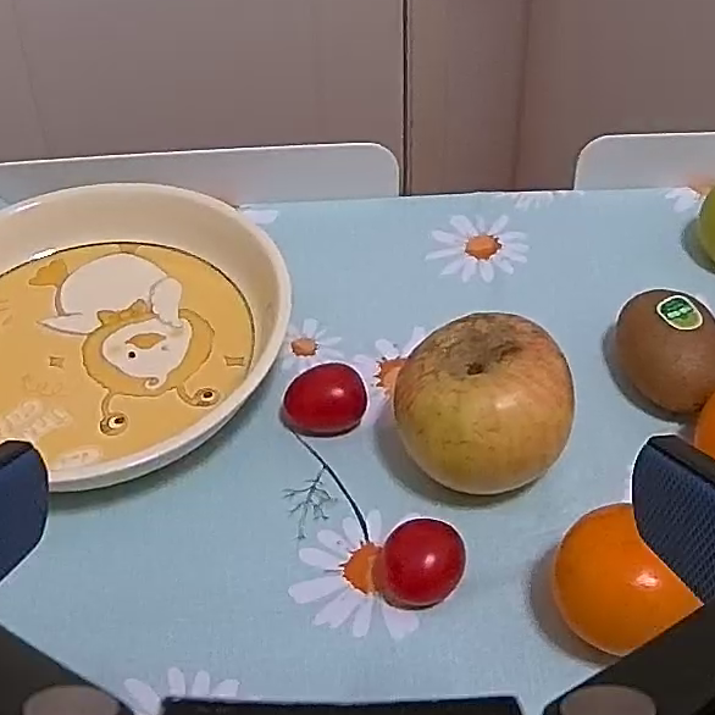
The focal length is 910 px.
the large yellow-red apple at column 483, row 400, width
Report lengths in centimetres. 6.8cm
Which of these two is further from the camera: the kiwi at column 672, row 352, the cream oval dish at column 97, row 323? the cream oval dish
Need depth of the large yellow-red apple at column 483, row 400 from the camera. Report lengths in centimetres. 32.9cm
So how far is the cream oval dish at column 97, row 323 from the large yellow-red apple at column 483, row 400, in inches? 8.2in
